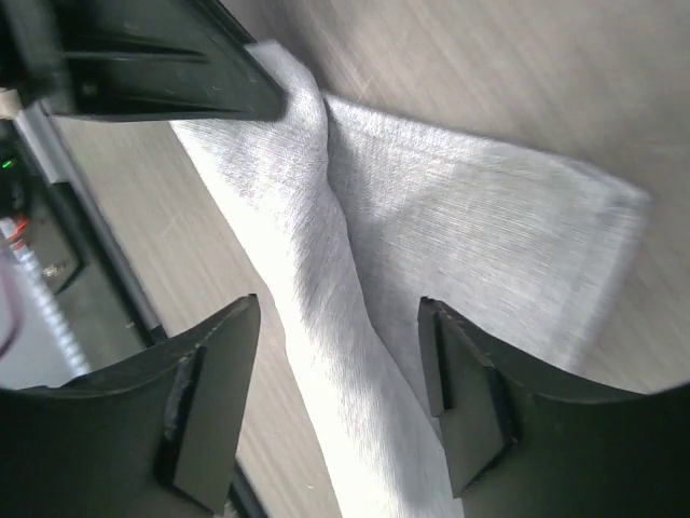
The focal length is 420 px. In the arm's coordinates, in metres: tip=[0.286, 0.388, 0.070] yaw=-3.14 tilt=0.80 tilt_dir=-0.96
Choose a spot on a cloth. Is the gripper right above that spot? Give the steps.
Cloth: at (362, 210)
Spot straight below the gripper: (396, 275)
Error right in the picture ≈ -0.018 m
Error up in the picture ≈ 0.028 m
Picture right, in the arm's axes = (cos(yaw), sin(yaw)) = (cos(-3.14), sin(-3.14)) = (-1.000, -0.002)
Picture up, in the arm's axes = (-sin(yaw), cos(yaw)) = (0.002, -1.000)
Move = error right × picture right + error up × picture up = -0.018 × (-1.000, -0.002) + 0.028 × (0.002, -1.000) = (0.018, -0.028) m
New position = tip + move = (0.286, 0.388) + (0.018, -0.028) = (0.304, 0.360) m
Distance to move = √(0.018² + (-0.028)²) = 0.033 m
Lined up (within 0.02 m)? 0.033 ≥ 0.02, so no
